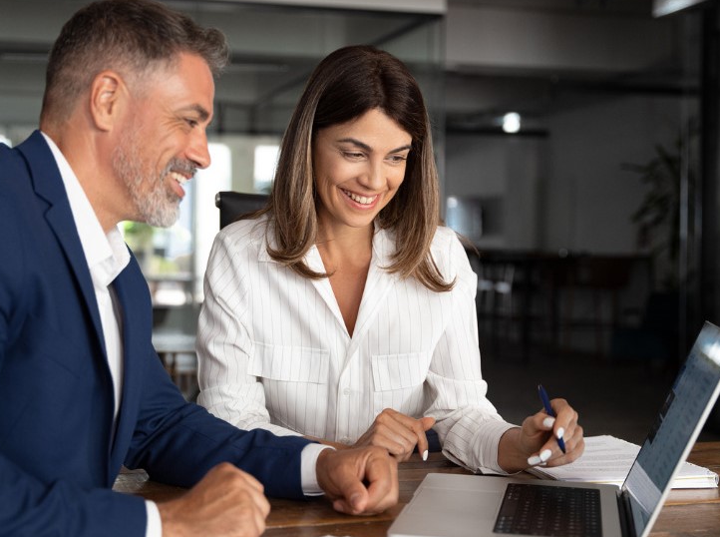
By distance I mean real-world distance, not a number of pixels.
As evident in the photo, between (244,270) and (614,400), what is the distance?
19.0 ft

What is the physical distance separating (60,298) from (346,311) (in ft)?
3.08

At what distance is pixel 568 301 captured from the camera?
11.1m

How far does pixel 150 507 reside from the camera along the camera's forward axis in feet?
3.71

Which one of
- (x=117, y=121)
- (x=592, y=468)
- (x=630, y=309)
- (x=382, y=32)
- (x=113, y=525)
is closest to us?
(x=113, y=525)

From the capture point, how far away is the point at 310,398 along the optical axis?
2.02 metres

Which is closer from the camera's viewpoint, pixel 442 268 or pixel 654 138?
pixel 442 268

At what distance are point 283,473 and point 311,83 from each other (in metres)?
0.90

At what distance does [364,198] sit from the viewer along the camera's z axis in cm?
202

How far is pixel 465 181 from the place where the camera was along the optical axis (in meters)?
14.2

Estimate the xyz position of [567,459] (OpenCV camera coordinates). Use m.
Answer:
(0.34, 0.31, 1.60)

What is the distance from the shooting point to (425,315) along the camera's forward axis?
2.07 metres

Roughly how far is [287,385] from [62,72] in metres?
0.90

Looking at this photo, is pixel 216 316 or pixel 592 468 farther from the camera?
pixel 216 316

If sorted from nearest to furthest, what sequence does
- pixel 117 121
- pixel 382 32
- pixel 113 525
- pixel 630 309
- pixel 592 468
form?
pixel 113 525 → pixel 117 121 → pixel 592 468 → pixel 382 32 → pixel 630 309

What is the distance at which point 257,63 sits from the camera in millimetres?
5821

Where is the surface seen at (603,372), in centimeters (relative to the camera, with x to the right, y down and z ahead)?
(228, 97, 914)

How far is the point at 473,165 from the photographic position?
46.3ft

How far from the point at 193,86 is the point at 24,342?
0.42m

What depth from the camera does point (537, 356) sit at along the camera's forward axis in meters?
10.5

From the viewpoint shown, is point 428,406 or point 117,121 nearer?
point 117,121

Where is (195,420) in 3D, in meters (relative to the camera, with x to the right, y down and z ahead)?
(-0.27, 0.25, 1.60)

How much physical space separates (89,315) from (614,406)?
6254mm
